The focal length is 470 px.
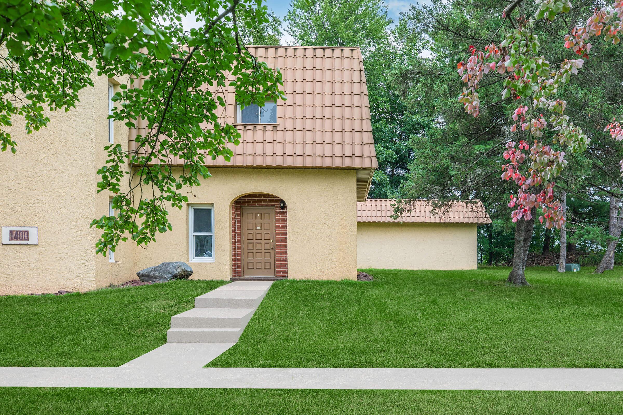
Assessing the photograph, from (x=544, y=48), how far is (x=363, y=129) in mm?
5026

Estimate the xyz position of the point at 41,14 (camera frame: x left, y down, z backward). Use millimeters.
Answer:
(1398, -996, -2414)

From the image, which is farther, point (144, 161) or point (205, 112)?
point (205, 112)

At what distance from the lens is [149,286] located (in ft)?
36.4

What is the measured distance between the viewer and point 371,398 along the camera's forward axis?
4816 millimetres

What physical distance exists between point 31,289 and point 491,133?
14468 mm

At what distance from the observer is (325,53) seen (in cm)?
1503

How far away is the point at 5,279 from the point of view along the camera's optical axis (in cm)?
1125

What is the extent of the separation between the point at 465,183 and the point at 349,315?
261 inches

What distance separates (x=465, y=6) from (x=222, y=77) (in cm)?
1104

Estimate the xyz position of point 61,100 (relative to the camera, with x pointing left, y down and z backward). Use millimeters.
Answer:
(3588, -1536, -6699)

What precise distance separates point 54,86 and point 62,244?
19.5 feet

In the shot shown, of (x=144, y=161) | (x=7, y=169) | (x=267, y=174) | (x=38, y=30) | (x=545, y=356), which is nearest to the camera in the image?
(x=38, y=30)

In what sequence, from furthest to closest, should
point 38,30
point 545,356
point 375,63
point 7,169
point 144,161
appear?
point 375,63
point 7,169
point 545,356
point 144,161
point 38,30

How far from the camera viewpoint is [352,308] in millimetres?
9508

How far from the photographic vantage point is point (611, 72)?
490 inches

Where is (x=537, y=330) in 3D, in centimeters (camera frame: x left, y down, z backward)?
(-394, 213, -812)

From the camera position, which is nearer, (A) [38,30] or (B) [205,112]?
(A) [38,30]

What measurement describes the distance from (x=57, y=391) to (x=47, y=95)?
4.13 metres

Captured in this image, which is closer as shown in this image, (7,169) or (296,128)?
(7,169)

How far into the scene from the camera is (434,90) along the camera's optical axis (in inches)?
553

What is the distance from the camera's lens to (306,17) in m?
30.7

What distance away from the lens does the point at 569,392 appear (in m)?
4.97
